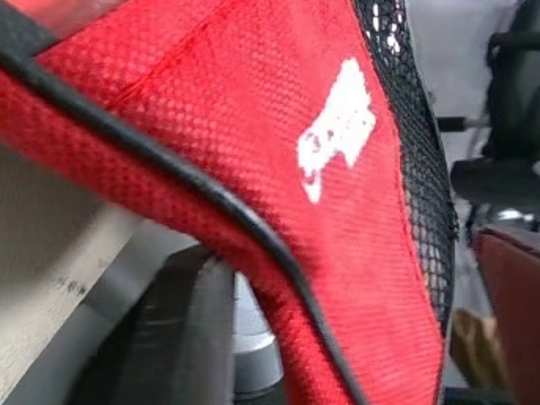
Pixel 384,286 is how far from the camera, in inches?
5.2 in
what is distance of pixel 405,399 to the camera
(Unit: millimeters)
130 mm
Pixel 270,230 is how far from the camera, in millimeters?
87 mm
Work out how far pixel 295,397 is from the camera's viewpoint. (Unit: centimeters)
10.2 cm
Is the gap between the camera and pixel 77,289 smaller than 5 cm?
no
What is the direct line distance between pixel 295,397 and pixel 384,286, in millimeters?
40 mm
